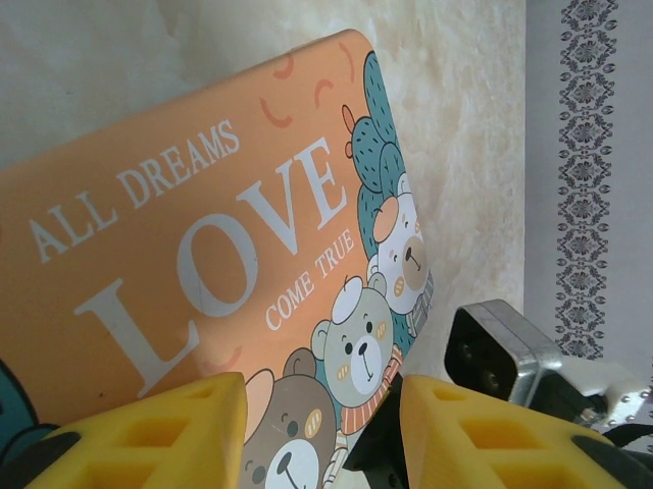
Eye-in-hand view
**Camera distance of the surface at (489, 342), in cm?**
From the viewpoint of this photo, the surface at (489, 342) is 17.4 cm away.

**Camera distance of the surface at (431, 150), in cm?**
From the viewpoint of this photo, the surface at (431, 150) is 35.3 cm away.

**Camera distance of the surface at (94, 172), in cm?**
From the viewpoint of this photo, the surface at (94, 172) is 7.5 cm away.

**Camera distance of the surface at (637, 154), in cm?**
From the viewpoint of this photo, the surface at (637, 154) is 58.5 cm away.

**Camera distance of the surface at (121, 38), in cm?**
From the viewpoint of this photo, the surface at (121, 38) is 14.6 cm away.

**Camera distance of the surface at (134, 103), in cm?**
From the viewpoint of this photo, the surface at (134, 103) is 15.1 cm away.

